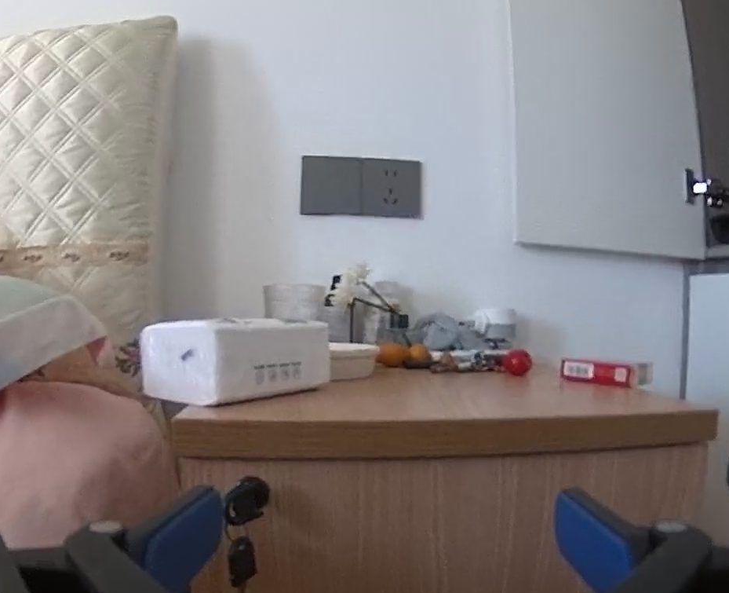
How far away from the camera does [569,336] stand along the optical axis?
2.850 feet

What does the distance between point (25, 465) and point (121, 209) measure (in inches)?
15.88

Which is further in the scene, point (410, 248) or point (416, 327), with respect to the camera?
point (410, 248)

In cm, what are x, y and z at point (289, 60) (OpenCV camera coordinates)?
(-11.6, -35.8, 82.4)

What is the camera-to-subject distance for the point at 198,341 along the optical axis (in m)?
0.40

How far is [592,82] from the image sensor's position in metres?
0.85

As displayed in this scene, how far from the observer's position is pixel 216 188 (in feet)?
2.65

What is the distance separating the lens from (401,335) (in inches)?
29.76

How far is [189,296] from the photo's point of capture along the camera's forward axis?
79.9 cm

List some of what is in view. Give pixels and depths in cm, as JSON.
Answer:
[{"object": "wooden nightstand", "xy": [447, 419], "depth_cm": 36.9}, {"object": "red cigarette box", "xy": [604, 373], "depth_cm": 54.3}, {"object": "white tissue pack", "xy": [235, 360], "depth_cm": 40.6}, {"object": "grey wall socket", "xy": [351, 187], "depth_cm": 83.1}, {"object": "red ball", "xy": [518, 361], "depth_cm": 62.1}]

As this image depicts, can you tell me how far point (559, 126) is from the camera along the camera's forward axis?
84.8 centimetres

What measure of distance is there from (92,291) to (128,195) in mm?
124

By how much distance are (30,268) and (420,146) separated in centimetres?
56.5

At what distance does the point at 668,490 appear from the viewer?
39.1 cm

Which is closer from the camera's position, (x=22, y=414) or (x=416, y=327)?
(x=22, y=414)

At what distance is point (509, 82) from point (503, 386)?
54.3 centimetres

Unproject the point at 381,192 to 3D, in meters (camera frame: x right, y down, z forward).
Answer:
(0.024, -0.151, 0.836)

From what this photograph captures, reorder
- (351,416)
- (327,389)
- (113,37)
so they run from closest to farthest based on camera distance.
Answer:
(351,416) → (327,389) → (113,37)
